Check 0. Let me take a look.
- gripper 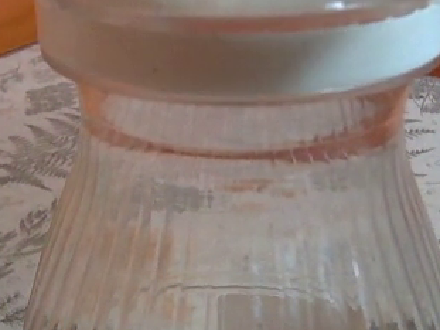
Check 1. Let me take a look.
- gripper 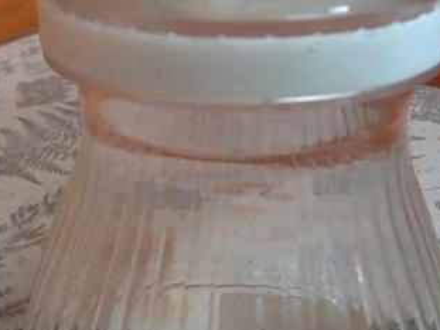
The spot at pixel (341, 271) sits 6.3 centimetres from the camera.
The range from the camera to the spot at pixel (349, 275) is 6.4 centimetres.
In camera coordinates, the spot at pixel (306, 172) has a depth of 6.3 centimetres.
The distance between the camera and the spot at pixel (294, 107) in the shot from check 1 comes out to 5.9 centimetres.
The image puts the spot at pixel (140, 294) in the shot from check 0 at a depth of 6.2 centimetres.
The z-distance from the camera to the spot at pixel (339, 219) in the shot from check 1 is 6.4 centimetres.
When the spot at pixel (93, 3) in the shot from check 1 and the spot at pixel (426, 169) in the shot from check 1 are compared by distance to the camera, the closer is the spot at pixel (93, 3) in the shot from check 1.
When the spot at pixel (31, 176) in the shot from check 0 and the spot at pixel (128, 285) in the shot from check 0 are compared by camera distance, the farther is the spot at pixel (31, 176) in the shot from check 0.
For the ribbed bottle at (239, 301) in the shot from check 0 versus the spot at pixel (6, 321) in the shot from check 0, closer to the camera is the ribbed bottle at (239, 301) in the shot from check 0.
